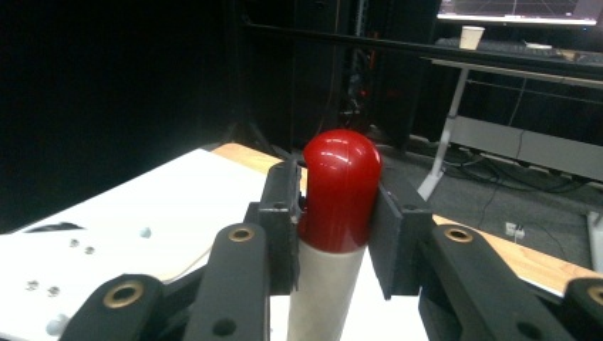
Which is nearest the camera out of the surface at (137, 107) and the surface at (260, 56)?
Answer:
surface at (137, 107)
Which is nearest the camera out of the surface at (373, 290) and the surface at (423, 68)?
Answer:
surface at (373, 290)
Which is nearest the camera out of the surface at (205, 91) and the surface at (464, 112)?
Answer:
surface at (205, 91)
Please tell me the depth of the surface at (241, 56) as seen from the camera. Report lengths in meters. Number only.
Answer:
1.48
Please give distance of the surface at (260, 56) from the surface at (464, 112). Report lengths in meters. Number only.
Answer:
1.14
